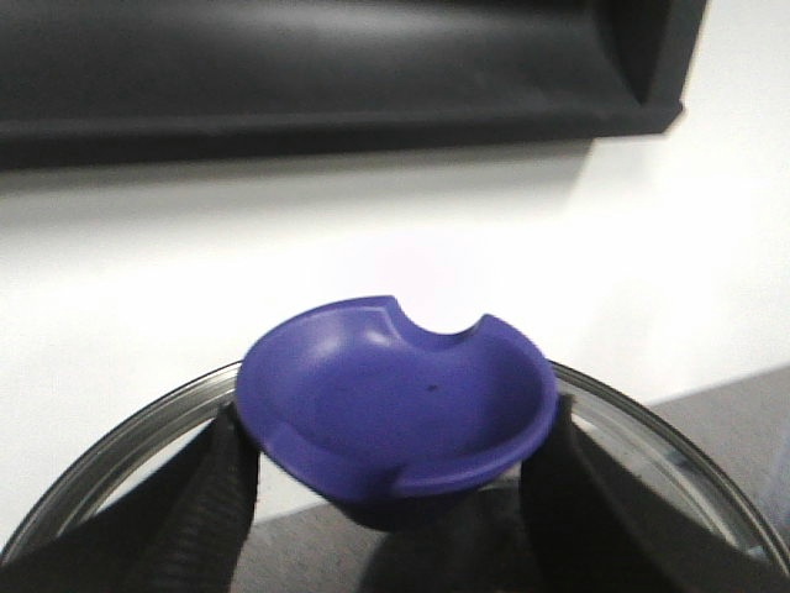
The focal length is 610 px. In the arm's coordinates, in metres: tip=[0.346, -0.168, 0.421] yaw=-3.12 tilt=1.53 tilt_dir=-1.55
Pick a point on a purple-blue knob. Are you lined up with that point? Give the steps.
Purple-blue knob: at (398, 414)
Where the gripper would land, going straight down: (393, 445)
Gap right in the picture: about 0.001 m
Gap up in the picture: about 0.003 m
Picture right, in the arm's axes = (cos(yaw), sin(yaw)) = (cos(-3.12), sin(-3.12)) = (-1.000, -0.022)
Picture up, in the arm's axes = (-sin(yaw), cos(yaw)) = (0.022, -1.000)
Move = gap right * picture right + gap up * picture up = 0.001 * (-1.000, -0.022) + 0.003 * (0.022, -1.000) = (-0.001, -0.003) m
Goal = tip + move = (0.346, -0.168) + (-0.001, -0.003) = (0.345, -0.171) m
Length of the move = sqrt((-0.001)^2 + (-0.003)^2) = 0.003 m
Lined up (within 0.02 m)? 0.003 < 0.02, so yes
